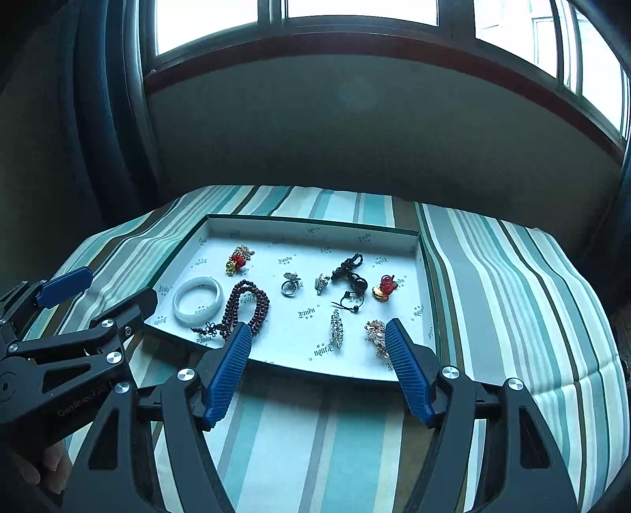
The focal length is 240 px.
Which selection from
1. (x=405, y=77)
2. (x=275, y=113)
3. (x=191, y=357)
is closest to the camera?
(x=191, y=357)

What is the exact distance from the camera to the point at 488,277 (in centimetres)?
29.5

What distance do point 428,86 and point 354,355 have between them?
682mm

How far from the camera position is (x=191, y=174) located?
2.586 feet

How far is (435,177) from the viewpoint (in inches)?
25.88

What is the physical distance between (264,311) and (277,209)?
9.55 inches

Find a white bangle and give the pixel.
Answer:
[195, 300]

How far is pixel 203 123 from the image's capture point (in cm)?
64.6

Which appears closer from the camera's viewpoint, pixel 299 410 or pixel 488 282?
pixel 299 410

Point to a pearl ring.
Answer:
(290, 284)

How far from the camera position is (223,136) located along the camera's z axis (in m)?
0.675

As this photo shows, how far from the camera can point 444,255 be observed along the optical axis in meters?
0.340

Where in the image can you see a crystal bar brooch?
(336, 334)

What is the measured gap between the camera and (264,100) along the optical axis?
22.91 inches

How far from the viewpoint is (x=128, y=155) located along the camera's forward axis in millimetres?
587

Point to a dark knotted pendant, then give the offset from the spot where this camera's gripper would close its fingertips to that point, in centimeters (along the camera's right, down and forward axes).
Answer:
(347, 272), offset (3.5, -2.6, 16.6)

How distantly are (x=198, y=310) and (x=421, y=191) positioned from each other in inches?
27.98

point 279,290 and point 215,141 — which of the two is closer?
point 279,290

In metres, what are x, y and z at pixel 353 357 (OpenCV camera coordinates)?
(0.035, 0.091, 0.223)

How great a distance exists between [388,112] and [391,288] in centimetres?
54.6

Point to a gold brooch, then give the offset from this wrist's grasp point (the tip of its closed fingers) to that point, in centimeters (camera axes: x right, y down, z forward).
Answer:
(376, 334), offset (5.7, 3.3, 10.0)

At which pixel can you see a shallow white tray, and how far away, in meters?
(311, 229), 0.344 meters

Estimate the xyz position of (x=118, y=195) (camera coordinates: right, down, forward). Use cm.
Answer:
(-70.4, -24.1, 60.6)
